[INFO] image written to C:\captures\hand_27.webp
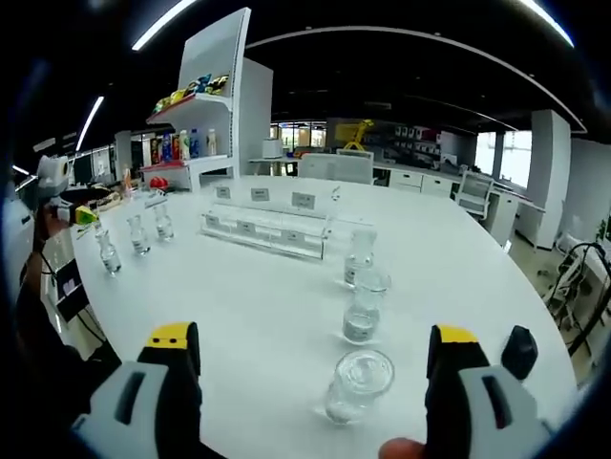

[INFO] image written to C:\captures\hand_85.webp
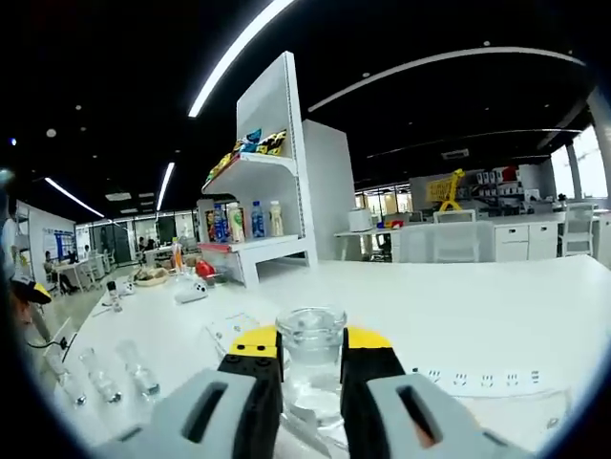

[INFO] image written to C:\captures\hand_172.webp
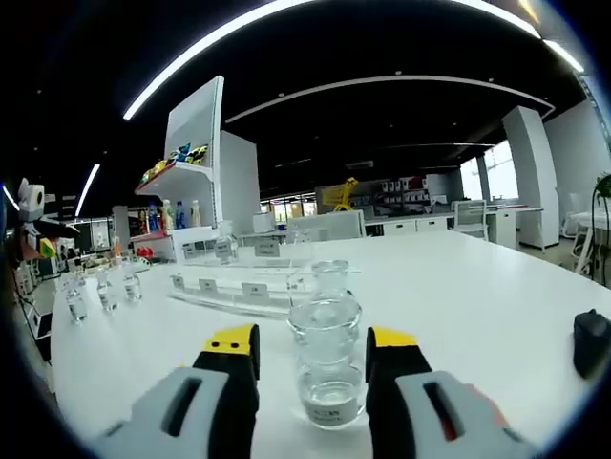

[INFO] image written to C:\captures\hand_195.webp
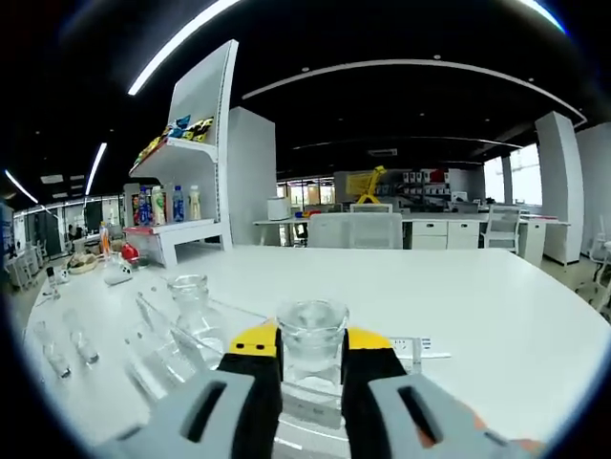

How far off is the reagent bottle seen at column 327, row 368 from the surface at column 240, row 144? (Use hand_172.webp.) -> 3925 millimeters
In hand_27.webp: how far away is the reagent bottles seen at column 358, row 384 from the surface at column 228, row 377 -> 154 millimeters
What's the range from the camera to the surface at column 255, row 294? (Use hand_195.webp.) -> 464 millimeters
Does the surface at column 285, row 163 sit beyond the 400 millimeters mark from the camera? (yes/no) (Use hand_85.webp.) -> yes
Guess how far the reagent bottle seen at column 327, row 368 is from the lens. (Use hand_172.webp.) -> 84 millimeters
